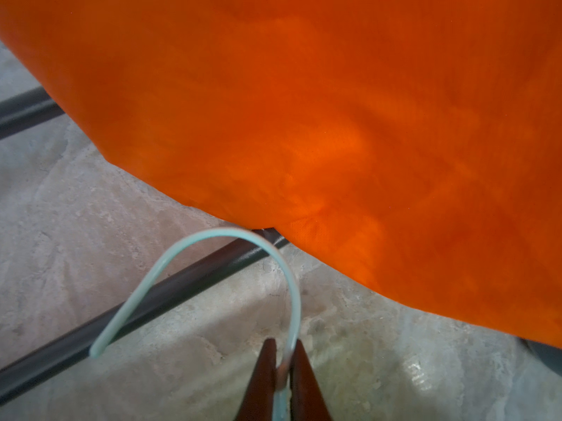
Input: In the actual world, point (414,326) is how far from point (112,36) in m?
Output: 0.242 meters
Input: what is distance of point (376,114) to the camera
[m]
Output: 0.073 meters
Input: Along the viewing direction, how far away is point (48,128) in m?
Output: 0.199 meters
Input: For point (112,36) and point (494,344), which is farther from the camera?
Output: point (494,344)
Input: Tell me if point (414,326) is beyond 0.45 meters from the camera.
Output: no
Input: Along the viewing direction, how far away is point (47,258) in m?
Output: 0.180 meters
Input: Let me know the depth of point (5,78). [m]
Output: 0.205 meters
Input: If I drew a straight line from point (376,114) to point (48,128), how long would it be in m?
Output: 0.258 meters
